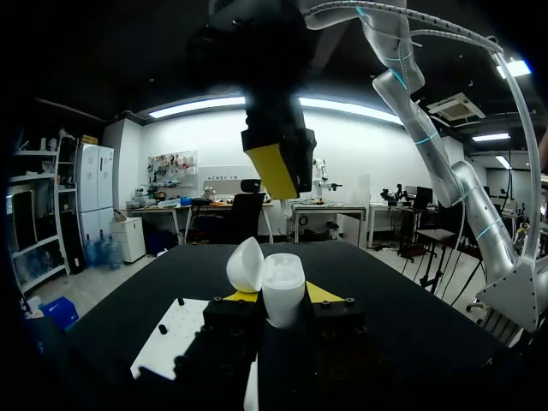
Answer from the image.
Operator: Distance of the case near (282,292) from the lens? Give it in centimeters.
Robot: Around 9.7 centimeters
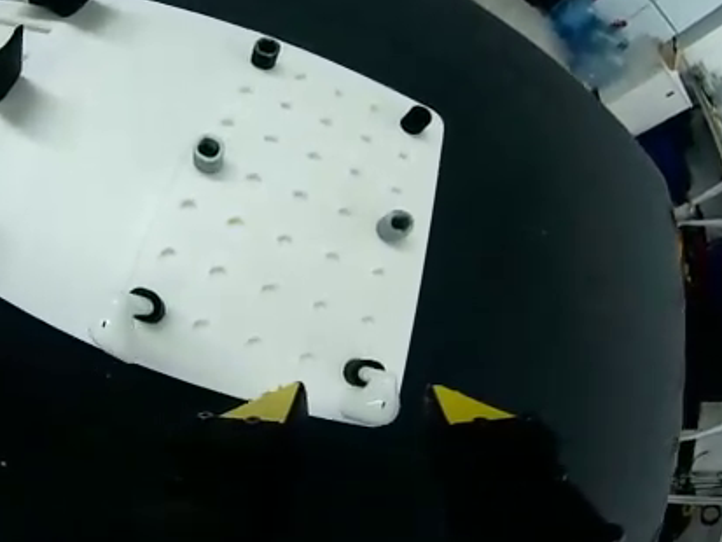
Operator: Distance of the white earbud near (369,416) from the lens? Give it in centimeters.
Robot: Around 13.6 centimeters
